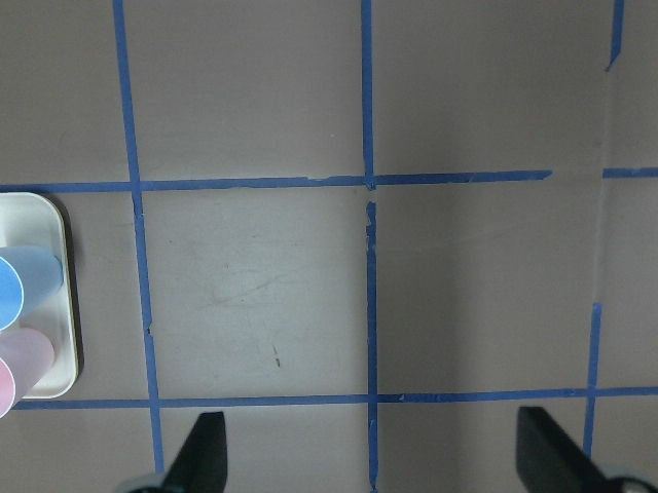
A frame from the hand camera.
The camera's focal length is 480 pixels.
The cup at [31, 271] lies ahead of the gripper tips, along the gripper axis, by 30.1 cm.
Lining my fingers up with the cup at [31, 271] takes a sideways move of 30.3 cm to the left.
